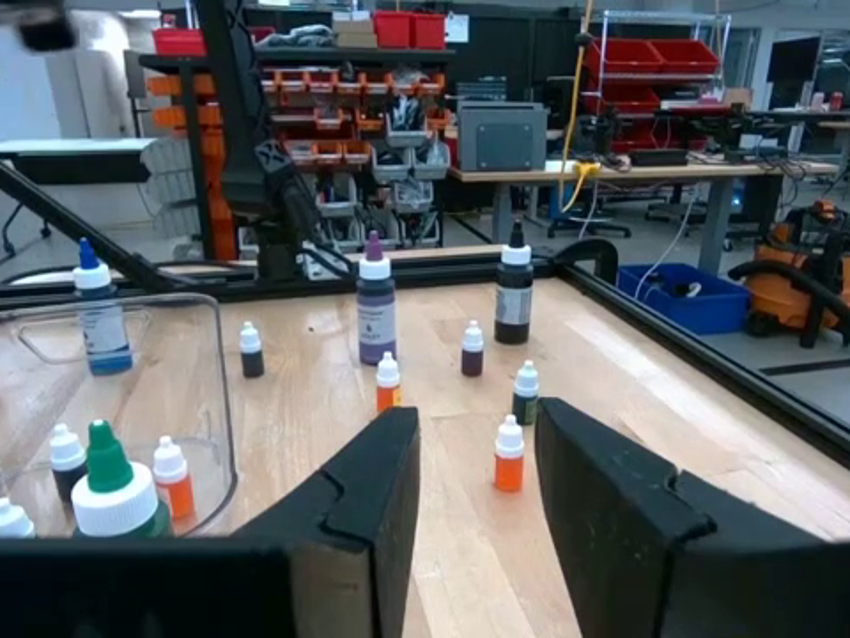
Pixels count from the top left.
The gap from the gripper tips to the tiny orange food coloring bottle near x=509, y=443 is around 25.3 centimeters.
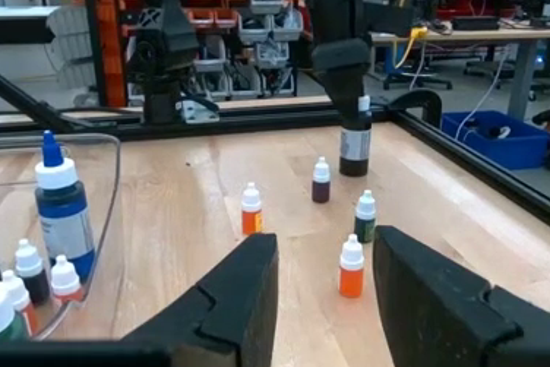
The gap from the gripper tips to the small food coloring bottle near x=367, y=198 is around 32.3 centimeters.
